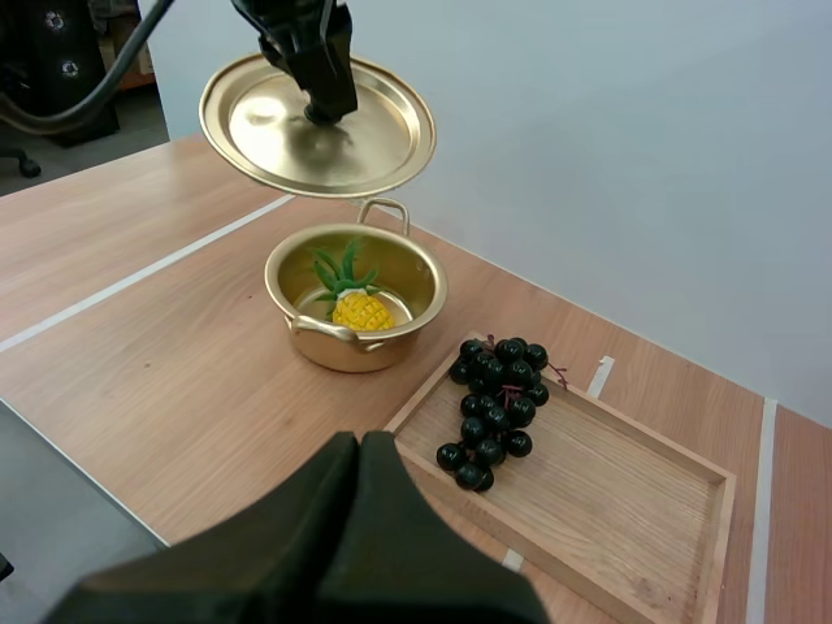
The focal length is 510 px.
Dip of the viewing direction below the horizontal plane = 42°
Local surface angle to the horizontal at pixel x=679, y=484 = 1°
